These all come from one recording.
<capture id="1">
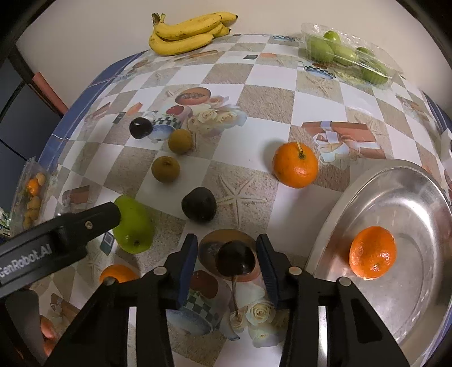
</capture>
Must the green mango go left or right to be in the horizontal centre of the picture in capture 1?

Right

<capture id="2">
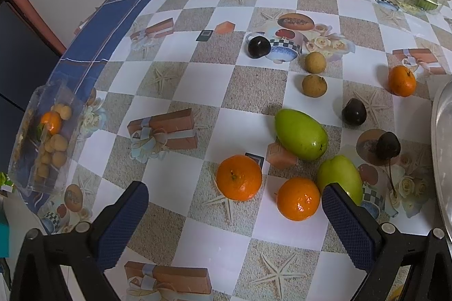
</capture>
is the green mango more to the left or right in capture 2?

Right

